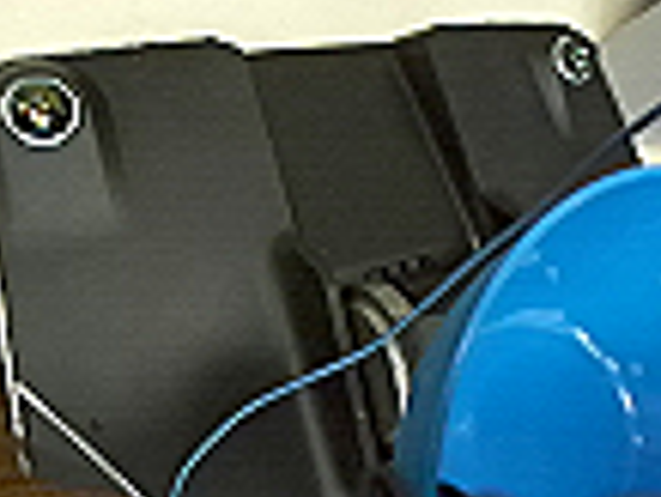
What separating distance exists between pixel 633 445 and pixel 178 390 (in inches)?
11.69

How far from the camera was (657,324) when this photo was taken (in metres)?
0.19

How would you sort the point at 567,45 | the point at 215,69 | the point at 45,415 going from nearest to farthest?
1. the point at 45,415
2. the point at 215,69
3. the point at 567,45

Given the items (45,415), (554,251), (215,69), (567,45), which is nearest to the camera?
(554,251)

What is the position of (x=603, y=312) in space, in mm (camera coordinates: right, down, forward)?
(93, 22, 191)

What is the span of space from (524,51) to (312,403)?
44.0cm

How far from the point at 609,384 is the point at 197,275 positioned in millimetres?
303

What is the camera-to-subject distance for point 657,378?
195 millimetres

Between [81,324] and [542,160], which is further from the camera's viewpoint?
[542,160]

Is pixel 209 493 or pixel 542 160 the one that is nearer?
pixel 209 493

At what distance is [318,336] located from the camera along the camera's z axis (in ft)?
1.38

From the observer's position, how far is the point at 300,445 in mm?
421

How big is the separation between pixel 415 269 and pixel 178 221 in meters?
0.22

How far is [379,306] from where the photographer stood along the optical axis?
375 mm

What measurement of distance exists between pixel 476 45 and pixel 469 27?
0.02m

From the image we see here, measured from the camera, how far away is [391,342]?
1.168 feet

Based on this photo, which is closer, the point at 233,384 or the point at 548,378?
the point at 548,378

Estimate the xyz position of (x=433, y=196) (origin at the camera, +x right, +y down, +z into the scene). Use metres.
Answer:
(0.102, -0.051, 0.552)

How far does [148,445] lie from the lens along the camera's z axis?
15.00 inches

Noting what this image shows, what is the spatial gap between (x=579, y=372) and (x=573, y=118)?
48.1 cm

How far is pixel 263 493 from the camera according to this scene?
41.1cm

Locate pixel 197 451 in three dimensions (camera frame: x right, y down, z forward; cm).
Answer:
(-9.5, 14.5, 38.8)

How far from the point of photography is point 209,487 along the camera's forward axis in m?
0.41
